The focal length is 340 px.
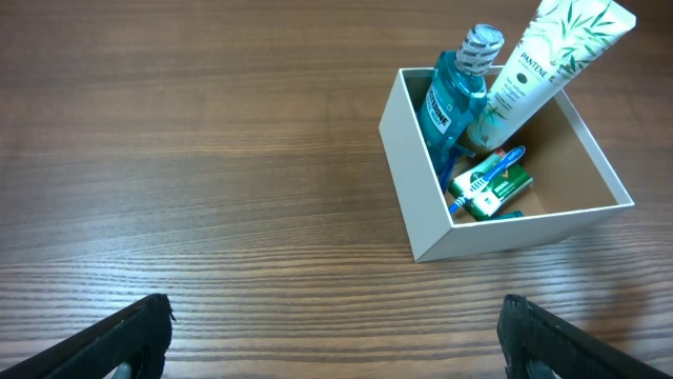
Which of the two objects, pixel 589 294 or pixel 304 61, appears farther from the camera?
pixel 304 61

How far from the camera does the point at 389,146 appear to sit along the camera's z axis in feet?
1.353

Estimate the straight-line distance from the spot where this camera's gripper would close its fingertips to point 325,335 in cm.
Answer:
25.5

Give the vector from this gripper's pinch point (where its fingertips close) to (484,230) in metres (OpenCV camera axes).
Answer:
(0.130, 0.001, 0.202)

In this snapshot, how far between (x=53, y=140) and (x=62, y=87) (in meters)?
0.084

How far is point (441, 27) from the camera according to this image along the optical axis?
569 millimetres

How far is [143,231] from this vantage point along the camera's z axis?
1.166ft

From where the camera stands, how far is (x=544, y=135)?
1.335ft

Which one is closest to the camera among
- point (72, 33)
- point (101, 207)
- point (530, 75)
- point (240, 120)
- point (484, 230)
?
point (484, 230)

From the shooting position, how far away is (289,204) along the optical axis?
38.7cm

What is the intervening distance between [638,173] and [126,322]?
0.606m

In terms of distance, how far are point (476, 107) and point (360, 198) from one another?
0.518 feet

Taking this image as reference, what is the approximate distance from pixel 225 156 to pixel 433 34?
393mm

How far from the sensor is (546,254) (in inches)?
15.42

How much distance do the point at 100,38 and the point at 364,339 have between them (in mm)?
533

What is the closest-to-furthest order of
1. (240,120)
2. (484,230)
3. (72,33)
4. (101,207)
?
1. (484,230)
2. (101,207)
3. (240,120)
4. (72,33)

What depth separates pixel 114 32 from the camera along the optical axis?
1.602 feet

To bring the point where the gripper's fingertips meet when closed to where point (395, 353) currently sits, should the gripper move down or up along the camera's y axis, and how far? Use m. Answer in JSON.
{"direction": "down", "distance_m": 0.122}

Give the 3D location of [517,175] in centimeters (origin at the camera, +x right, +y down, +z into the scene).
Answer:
(21.6, -1.8, 40.5)

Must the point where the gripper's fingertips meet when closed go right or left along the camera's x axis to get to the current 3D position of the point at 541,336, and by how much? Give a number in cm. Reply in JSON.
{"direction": "right", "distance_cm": 4.7}

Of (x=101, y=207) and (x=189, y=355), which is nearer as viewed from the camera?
(x=189, y=355)

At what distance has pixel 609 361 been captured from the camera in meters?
0.059

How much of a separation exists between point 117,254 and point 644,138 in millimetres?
706

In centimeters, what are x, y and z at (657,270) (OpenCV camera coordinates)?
(37.7, 9.3, 39.7)

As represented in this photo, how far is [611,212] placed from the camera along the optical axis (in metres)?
0.313

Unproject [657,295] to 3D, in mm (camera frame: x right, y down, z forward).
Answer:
(362, 118, 382)

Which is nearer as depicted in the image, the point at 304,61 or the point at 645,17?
the point at 304,61
